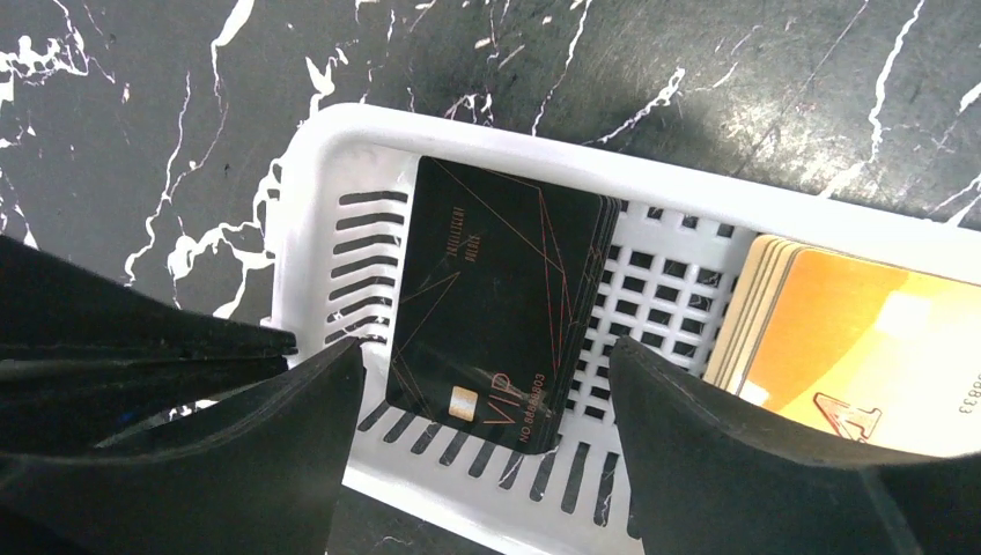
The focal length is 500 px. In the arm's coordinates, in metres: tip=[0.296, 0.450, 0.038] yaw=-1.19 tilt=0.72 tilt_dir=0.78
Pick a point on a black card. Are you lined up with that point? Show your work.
Black card: at (506, 230)
Spot straight below the gripper: (488, 342)
Offset right in the picture ≈ 0.005 m
Offset up in the picture ≈ 0.035 m
Picture right, in the arm's axes = (cos(yaw), sin(yaw)) = (cos(-1.19), sin(-1.19)) = (0.372, -0.928)
Picture up, in the arm's axes = (-sin(yaw), cos(yaw)) = (0.928, 0.372)
Move = offset right × picture right + offset up × picture up = 0.005 × (0.372, -0.928) + 0.035 × (0.928, 0.372) = (0.034, 0.008) m
Target = tip + move = (0.296, 0.450) + (0.034, 0.008) = (0.330, 0.458) m
Distance to move = √(0.034² + 0.008²) = 0.035 m
Lined up (within 0.02 m)? 0.035 ≥ 0.02, so no
